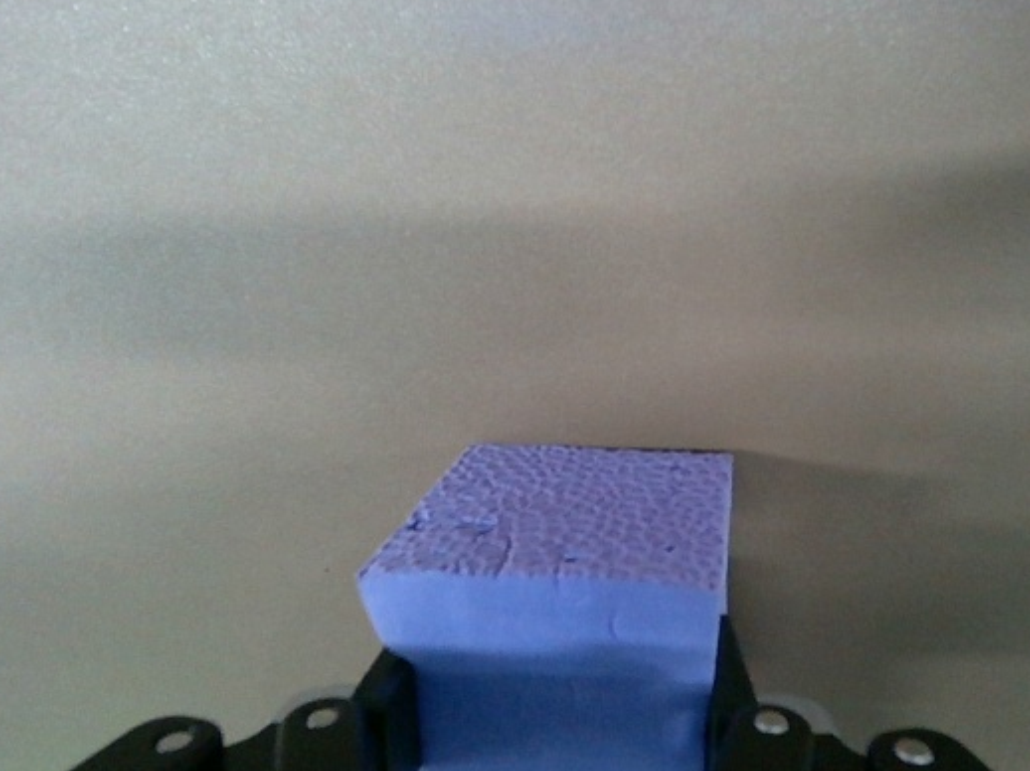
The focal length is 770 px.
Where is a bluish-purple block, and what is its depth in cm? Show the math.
Pixel: (551, 585)
Endpoints: (390, 648), (714, 648)
Size in pixels = 714 - 390 = 324 px
Real size ≈ 5.5 cm
Depth = focal length * real size / size in pixels = 770 * 5.5 / 324 = 13.1 cm
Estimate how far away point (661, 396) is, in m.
0.169
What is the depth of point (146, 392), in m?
0.182
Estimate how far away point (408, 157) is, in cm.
15.8
